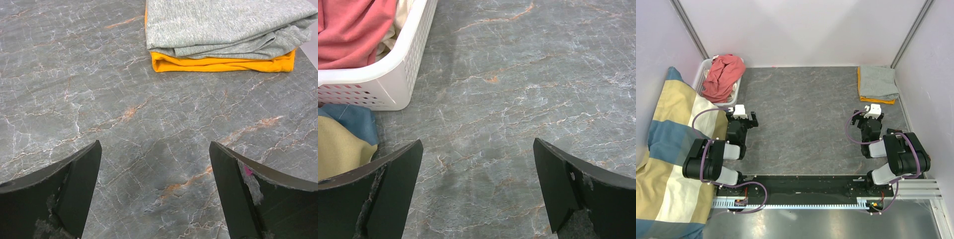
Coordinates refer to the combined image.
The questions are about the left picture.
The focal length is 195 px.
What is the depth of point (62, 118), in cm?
22.9
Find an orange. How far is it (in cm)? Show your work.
Pixel: (218, 64)
Opposite edges: (152, 63), (294, 60)
Size in the image = sqrt((294 - 152)^2 + (63 - 60)^2) = 142 px
True size: about 19.4 cm
Distance from the camera = focal length * true size / size in the image = 195 * 19.4 / 142 = 26.6 cm
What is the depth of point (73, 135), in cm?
21.8
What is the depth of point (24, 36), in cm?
30.1
